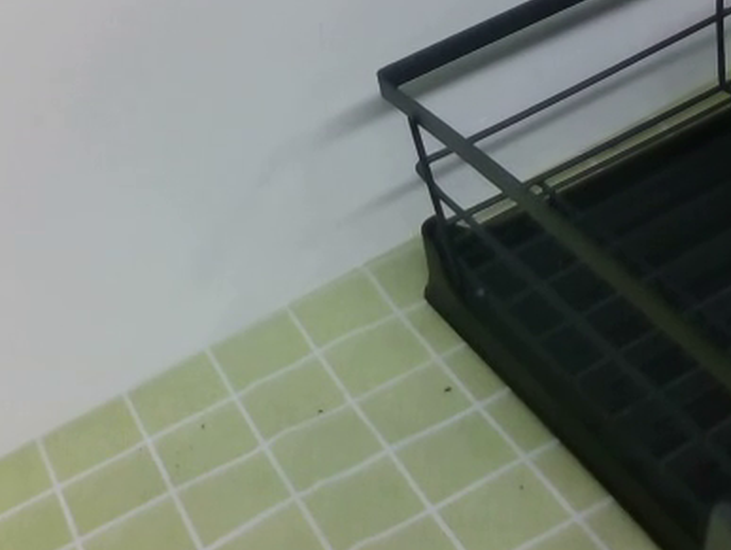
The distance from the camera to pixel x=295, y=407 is 22.1 inches.
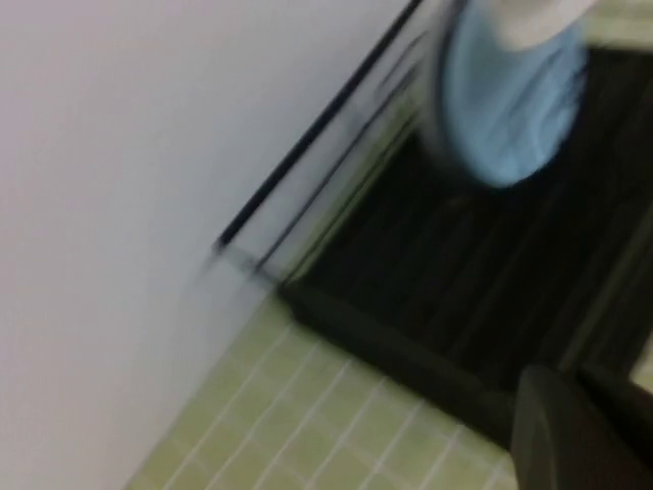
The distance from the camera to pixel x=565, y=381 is 4.0 inches.
